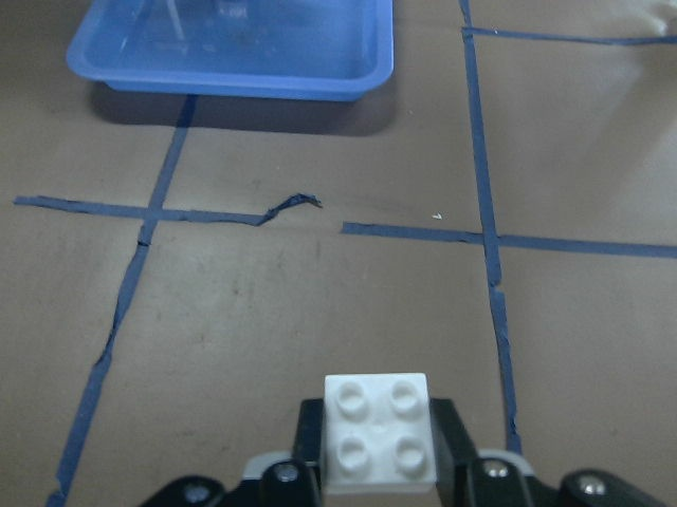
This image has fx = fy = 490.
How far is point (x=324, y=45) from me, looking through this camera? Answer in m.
0.457 m

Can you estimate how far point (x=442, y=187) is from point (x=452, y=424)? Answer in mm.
253 mm

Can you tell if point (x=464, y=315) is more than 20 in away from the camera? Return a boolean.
False

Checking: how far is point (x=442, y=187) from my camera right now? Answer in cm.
36.9 cm

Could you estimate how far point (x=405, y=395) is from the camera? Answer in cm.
15.1 cm

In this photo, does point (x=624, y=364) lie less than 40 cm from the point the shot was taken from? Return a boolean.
True

